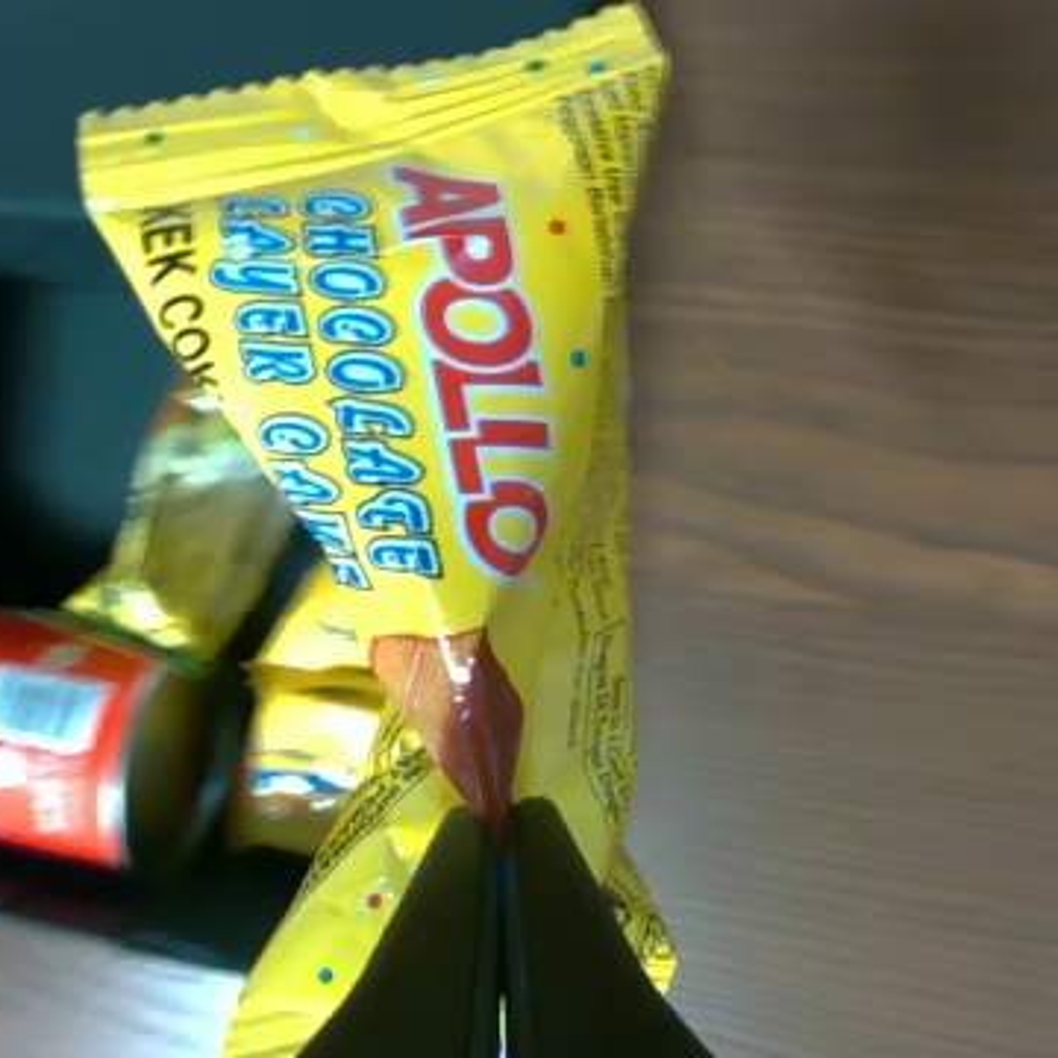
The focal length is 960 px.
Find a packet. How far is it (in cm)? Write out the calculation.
Pixel: (180, 583)
Edges: (127, 497), (272, 568)
Apparent span = √((272 − 127)² + (568 − 497)²) = 161 px
Physical span ≈ 4.4 cm
Depth = focal length × physical span ÷ apparent span = 960 × 4.4 ÷ 161 = 26.2 cm
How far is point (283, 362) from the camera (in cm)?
8.9
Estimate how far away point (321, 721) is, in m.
0.277
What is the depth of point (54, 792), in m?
0.249
